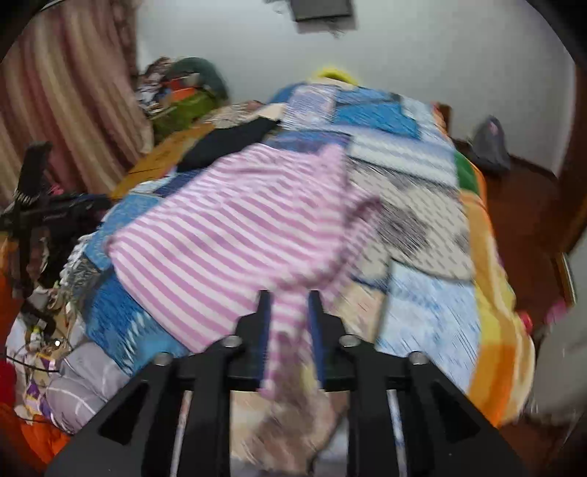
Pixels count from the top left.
the spot at pixel 385,188 depth value: 36.0 centimetres
the spot at pixel 283,110 distance to camera: 69.5 centimetres
larger camera distance the spot at pixel 148,184 or the spot at pixel 258,179: The spot at pixel 148,184
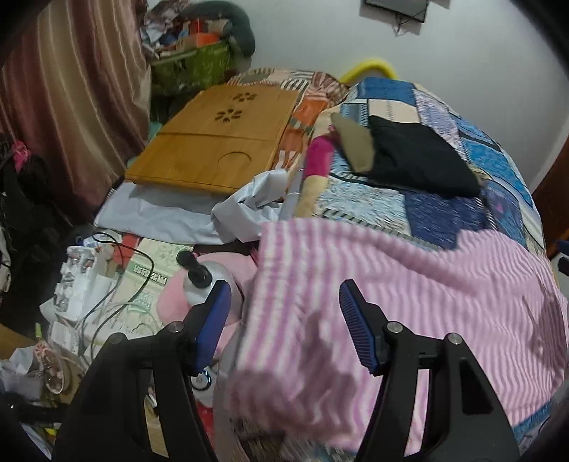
the spot at pixel 212,162 depth value: 41.0 centimetres
the spot at pixel 137,286 distance to camera: 34.2 centimetres
larger camera distance the spot at pixel 395,155 or the spot at pixel 256,43: The spot at pixel 256,43
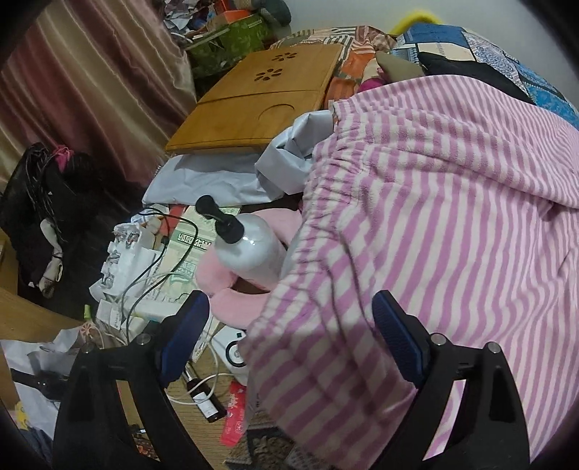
the spot at pixel 149,109 depth value: 95.9 centimetres
the spot at pixel 279,42 distance to camera: 68.1 centimetres
larger camera distance the spot at pixel 403,65 or the spot at pixel 406,84: The spot at pixel 403,65
